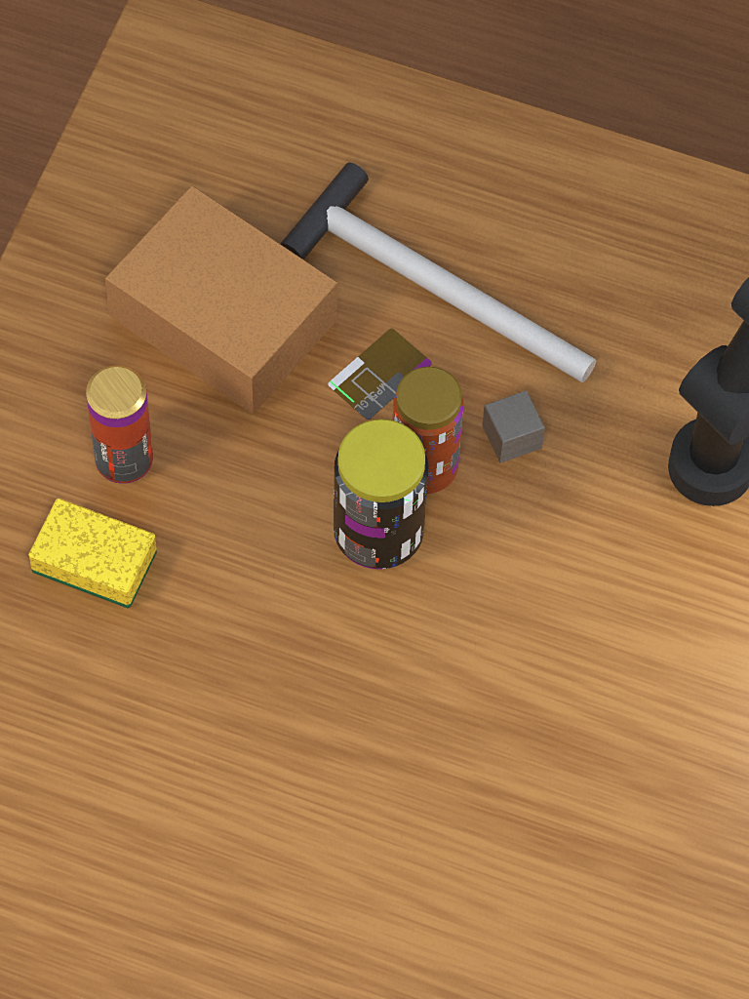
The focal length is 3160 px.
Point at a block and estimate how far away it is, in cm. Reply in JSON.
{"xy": [513, 426], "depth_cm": 285.8}
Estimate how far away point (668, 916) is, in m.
2.69
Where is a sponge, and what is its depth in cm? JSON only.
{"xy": [93, 553], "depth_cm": 280.0}
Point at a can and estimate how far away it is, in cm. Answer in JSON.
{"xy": [120, 423], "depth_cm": 276.5}
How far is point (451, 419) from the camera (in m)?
2.76
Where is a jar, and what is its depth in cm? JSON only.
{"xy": [379, 494], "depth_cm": 270.9}
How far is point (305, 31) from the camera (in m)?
3.91
